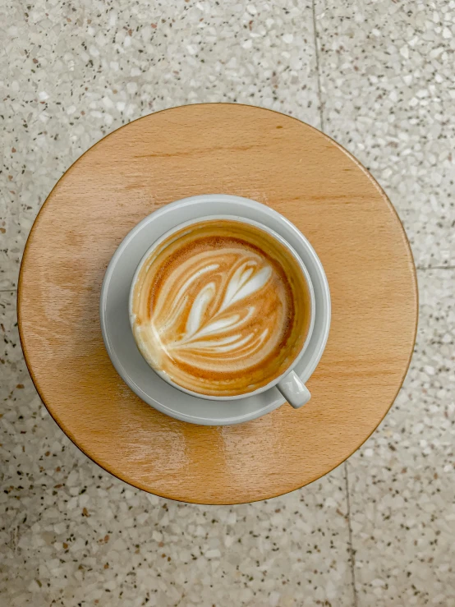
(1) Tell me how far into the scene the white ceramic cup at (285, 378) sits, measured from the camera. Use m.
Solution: I'd estimate 0.545 m.
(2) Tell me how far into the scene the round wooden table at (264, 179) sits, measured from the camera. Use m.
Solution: I'd estimate 0.598 m.
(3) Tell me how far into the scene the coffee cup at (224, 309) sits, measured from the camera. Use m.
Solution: I'd estimate 0.571 m.
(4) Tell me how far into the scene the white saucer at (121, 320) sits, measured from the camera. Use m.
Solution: I'd estimate 0.579 m.
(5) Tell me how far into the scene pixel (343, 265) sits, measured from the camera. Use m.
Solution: I'd estimate 0.603 m.
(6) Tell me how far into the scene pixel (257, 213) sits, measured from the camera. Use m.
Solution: I'd estimate 0.571 m.
